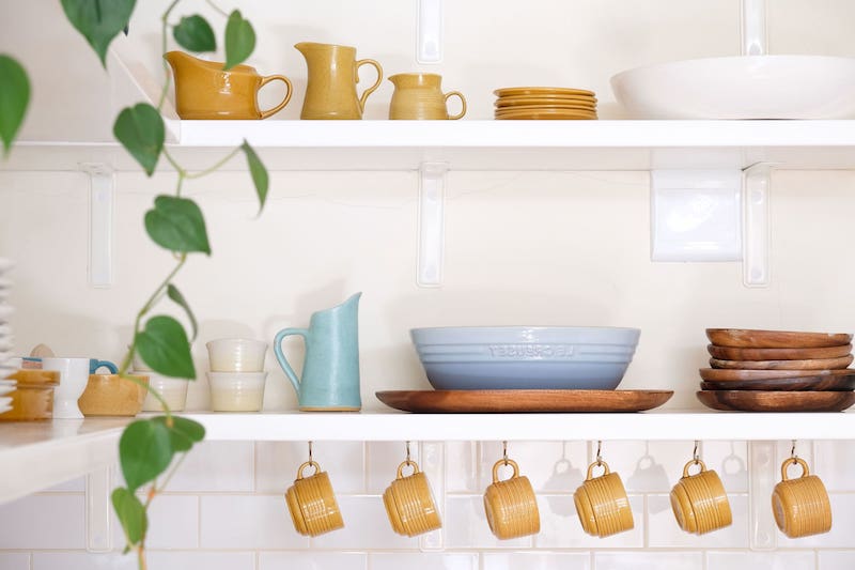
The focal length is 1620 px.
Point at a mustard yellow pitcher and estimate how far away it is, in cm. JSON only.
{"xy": [219, 89], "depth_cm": 201.1}
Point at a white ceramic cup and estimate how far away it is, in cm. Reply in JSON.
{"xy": [68, 385], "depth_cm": 186.3}
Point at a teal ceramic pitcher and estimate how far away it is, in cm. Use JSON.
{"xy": [327, 359], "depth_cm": 203.1}
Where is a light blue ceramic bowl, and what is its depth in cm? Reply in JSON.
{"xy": [526, 356], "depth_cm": 197.9}
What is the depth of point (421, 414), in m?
1.990
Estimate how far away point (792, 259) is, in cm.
222.5
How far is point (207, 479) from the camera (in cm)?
218.4
